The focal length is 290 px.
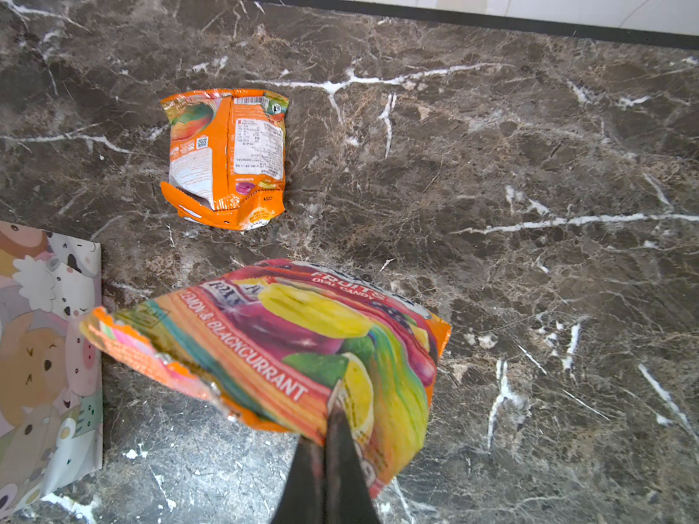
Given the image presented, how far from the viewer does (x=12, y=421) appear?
0.178 metres

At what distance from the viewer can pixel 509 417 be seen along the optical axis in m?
0.267

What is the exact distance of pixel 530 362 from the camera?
0.901ft

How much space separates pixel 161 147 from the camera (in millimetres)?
317

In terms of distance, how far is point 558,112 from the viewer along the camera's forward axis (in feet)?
1.033

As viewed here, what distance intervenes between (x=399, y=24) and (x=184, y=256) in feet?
1.119

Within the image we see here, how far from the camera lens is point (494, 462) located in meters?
0.261

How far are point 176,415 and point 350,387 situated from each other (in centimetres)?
26.0

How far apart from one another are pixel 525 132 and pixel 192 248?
0.360m

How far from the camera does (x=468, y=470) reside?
26.0 centimetres

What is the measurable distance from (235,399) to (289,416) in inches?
0.63

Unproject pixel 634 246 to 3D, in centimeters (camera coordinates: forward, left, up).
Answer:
(29.1, -25.9, 1.3)

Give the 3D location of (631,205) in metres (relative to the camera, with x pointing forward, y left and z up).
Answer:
(0.297, -0.263, 0.050)

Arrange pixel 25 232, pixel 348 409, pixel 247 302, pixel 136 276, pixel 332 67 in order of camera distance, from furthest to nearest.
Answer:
pixel 332 67
pixel 136 276
pixel 25 232
pixel 247 302
pixel 348 409

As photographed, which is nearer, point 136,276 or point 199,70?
point 136,276

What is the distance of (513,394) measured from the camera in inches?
10.63

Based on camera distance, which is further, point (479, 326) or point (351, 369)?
point (479, 326)

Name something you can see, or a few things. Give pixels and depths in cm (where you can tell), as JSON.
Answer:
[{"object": "orange packet", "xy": [225, 154], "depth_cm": 26.5}, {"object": "fruit-candy packet", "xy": [292, 335]}]
